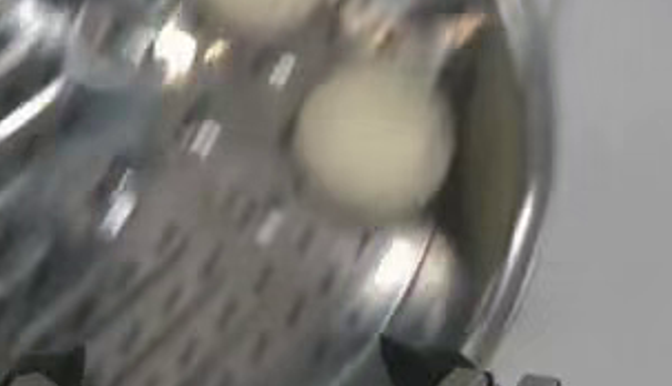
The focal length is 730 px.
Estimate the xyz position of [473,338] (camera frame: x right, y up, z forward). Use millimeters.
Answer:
(56, -61, 323)

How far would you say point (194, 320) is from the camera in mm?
331

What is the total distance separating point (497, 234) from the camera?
0.343 metres

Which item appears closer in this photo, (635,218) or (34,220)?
(34,220)

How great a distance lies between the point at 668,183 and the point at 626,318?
116 millimetres

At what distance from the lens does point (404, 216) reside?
0.354 metres

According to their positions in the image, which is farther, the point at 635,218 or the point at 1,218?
the point at 635,218

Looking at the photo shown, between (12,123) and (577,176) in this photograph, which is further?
(577,176)

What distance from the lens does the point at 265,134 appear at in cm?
35.4

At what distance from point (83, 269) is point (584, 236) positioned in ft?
1.396

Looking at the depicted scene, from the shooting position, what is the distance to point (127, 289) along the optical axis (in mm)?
316

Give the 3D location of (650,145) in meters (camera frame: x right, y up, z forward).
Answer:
(0.247, 0.038, 0.636)

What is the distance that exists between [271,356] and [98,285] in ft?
0.296

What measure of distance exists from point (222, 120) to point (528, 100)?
0.456ft

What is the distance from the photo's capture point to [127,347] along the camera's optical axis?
31.4 centimetres

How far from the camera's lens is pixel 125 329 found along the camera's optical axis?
314 mm

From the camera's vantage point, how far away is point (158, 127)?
1.079ft
